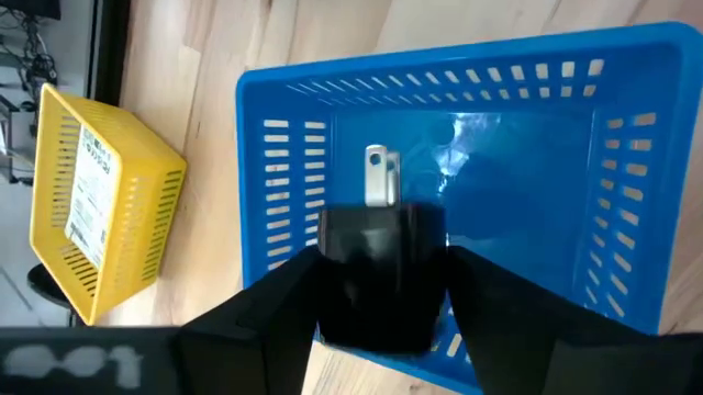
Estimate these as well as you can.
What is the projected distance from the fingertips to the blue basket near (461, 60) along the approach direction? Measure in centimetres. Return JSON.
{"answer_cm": 1.9}
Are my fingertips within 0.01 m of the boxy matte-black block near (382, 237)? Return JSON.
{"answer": false}
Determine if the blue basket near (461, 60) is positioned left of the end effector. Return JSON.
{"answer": false}
